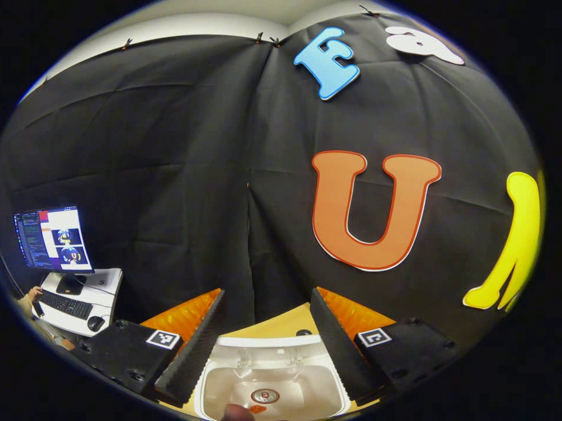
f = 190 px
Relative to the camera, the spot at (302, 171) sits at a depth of 51 centimeters.
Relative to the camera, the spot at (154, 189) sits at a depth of 58 centimeters.
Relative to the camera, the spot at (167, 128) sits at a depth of 52 centimeters.
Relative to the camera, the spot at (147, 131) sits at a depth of 50 centimeters.
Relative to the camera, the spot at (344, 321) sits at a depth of 9 centimeters.
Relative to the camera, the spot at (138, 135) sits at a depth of 48 centimeters.
